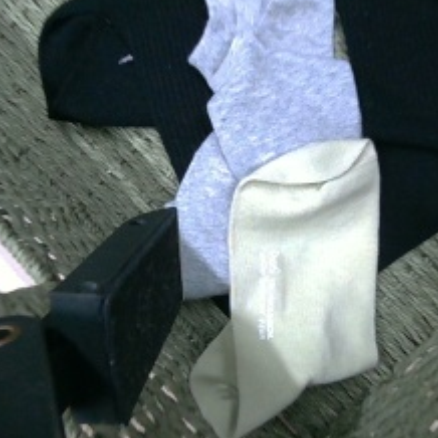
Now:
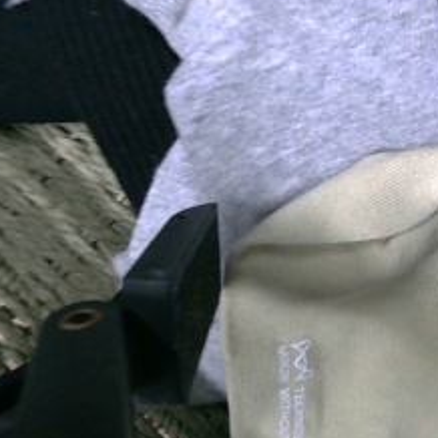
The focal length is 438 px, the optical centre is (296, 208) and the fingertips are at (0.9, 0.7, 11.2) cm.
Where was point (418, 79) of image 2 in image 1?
[342, 107]
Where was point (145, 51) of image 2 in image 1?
[195, 87]
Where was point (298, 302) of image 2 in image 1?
[272, 222]
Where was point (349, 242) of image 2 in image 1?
[298, 183]
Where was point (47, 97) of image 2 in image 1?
[136, 110]
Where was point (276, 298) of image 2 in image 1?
[260, 217]
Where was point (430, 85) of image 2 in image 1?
[348, 111]
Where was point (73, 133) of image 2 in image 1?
[144, 135]
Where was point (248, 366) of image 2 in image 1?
[242, 262]
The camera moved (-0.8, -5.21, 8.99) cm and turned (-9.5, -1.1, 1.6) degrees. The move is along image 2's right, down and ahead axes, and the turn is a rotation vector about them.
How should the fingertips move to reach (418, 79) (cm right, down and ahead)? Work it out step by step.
Match in image 1: (342, 107)
Lens distortion: small
With the camera's turn undone = (342, 107) rotated by (9.5, 1.1, -1.6) degrees = (349, 25)
Disparity in x = 349 - 418 = -69 px
Pixels from centre = 349 - 296 = 53 px
Depth = (focal length · move right - pixels from centre · move ahead) / disparity = (438 · (-0.8) - 53 · 8.99) / (-69) = (-350.4 - 476.47) / (-69) = -826.87 / (-69) = 12.0 cm
Right of the camera = (x - centre x) · depth / focal length = (418 - 296) · 12.0 / 438 = 3.3 cm
Down from the camera = (y - centre y) · depth / focal length = (79 - 208) · 12.0 / 438 = -3.5 cm
From the fingertips = (right, down, depth) - fingertips = (3.3, -3.5, 12.0) - (0.9, 0.7, 11.2) = (2.4, -4.2, 0.8) cm
Between the fingers? no
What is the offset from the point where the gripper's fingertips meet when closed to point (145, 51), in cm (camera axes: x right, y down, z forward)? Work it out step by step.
Match in image 1: (195, 87)
Lens distortion: small
With the camera's turn undone = (195, 87) rotated by (9.5, 1.1, -1.6) degrees = (193, 8)
Disparity in x = 193 - 145 = 48 px
Pixels from centre = 193 - 296 = -103 px
Depth = (focal length · move right - pixels from centre · move ahead) / disparity = (438 · (-0.8) - (-103) · 8.99) / 48 = (-350.4 - (-925.97)) / 48 = 575.57 / 48 = 12.0 cm
Right of the camera = (x - centre x) · depth / focal length = (145 - 296) · 12.0 / 438 = -4.1 cm
Down from the camera = (y - centre y) · depth / focal length = (51 - 208) · 12.0 / 438 = -4.3 cm
From the fingertips = (right, down, depth) - fingertips = (-4.1, -4.3, 12.0) - (0.9, 0.7, 11.2) = (-5.0, -5.0, 0.8) cm
Between the fingers? no
